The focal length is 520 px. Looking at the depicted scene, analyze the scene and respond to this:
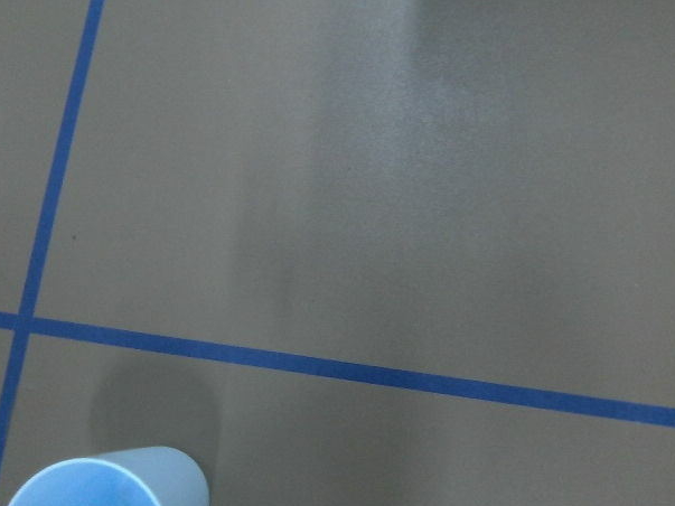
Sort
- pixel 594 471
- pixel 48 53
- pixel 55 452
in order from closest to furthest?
pixel 594 471 → pixel 55 452 → pixel 48 53

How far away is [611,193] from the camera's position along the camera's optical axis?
30.2 centimetres

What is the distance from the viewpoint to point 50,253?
31.9 centimetres

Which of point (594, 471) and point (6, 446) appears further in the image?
point (6, 446)

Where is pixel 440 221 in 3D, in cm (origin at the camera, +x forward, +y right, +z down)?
(30.6, 6.1, -1.9)

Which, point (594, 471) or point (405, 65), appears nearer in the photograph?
point (594, 471)

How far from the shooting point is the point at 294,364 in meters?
0.298

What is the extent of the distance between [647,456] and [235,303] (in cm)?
24.2

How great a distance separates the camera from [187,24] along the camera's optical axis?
339 mm

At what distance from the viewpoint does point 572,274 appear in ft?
0.971

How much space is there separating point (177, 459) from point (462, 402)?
0.519 ft

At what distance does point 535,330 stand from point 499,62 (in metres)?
0.164

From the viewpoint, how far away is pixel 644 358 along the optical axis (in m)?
0.286

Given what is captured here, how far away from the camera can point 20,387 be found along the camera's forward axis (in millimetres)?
306

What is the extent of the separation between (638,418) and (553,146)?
0.160 m

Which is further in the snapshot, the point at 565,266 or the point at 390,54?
the point at 390,54

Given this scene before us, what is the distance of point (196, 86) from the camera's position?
0.331m

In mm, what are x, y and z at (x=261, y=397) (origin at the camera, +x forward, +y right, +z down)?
(296, -44, 83)

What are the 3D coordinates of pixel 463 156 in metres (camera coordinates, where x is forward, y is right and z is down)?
(0.312, 0.076, -0.058)

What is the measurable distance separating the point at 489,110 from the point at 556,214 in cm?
7.4

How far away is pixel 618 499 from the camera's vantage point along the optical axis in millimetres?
275

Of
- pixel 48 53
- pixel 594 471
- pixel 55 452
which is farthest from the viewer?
pixel 48 53

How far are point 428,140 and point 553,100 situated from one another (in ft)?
0.259
